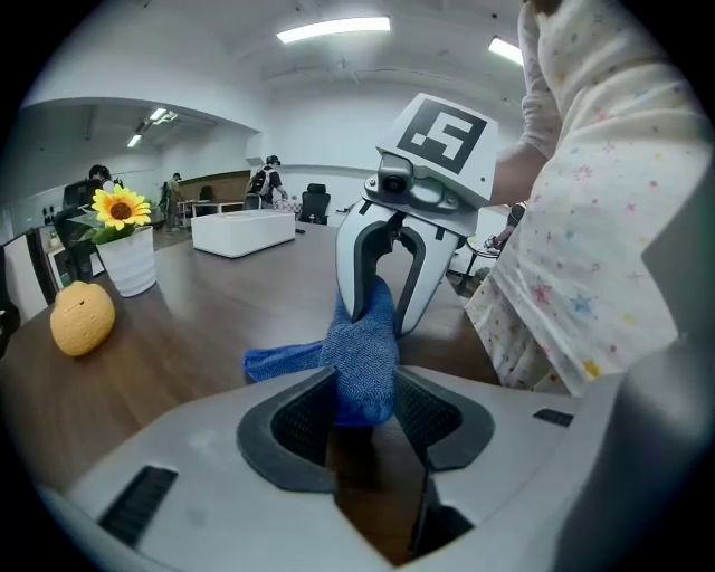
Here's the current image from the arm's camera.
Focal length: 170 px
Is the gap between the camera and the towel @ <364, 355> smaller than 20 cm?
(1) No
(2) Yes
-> 2
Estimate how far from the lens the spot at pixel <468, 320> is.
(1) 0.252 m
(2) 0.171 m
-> 1
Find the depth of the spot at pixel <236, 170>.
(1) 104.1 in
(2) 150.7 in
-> 1
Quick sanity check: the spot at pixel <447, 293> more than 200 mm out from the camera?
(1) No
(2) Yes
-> 2
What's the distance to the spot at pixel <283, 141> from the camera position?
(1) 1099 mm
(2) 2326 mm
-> 2
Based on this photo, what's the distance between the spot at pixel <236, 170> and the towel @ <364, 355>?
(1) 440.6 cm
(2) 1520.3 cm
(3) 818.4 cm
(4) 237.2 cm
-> 1
